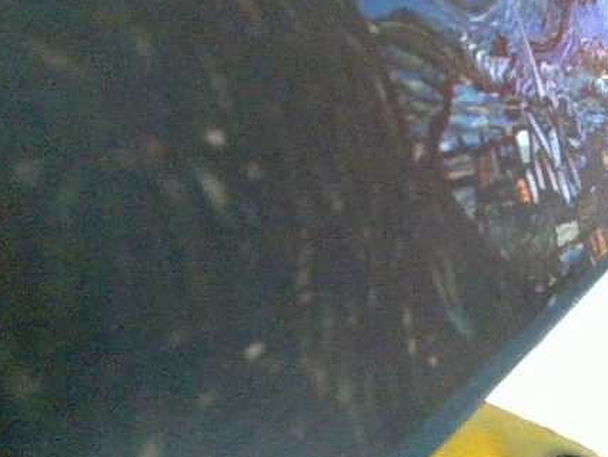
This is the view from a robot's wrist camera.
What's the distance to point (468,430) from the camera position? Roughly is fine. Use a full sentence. Measured from the camera, point (468,430) is 3 inches away.
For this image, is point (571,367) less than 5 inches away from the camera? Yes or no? no
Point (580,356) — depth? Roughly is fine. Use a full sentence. Measured from the camera, point (580,356) is 10 inches away.
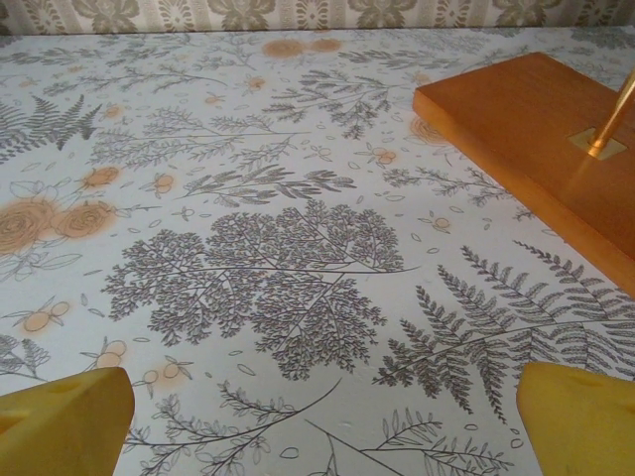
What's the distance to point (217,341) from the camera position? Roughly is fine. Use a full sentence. Measured from the camera, point (217,341) is 7 inches away.
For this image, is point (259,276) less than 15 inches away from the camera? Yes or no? yes
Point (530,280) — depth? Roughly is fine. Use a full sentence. Measured from the camera, point (530,280) is 8 inches away.
